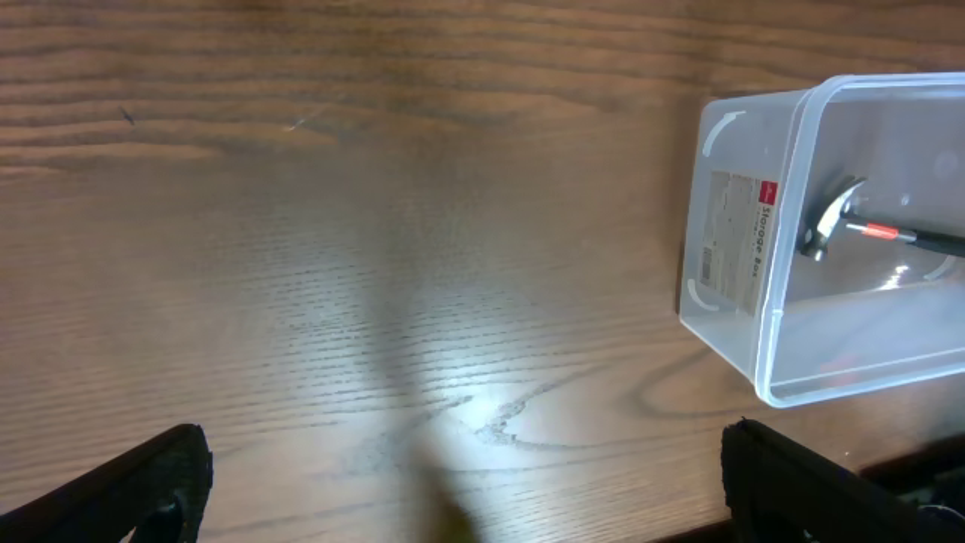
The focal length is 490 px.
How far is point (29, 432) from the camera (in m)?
0.285
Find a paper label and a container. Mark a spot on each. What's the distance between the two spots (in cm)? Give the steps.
Paper label: pixel (739, 228), depth ~ 28.9 cm
Container: pixel (839, 326), depth ~ 42.2 cm
Gap across the image ~ 17.3 cm
Depth gap = 42.2 - 28.9 = 13.3 cm
Straight-line distance = sqrt(gap across the image**2 + depth gap**2) = sqrt(17.3**2 + 13.3**2) = 21.8 cm
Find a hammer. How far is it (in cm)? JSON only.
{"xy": [937, 242], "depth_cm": 40.8}
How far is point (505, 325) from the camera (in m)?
0.341
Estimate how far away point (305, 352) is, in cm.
31.1
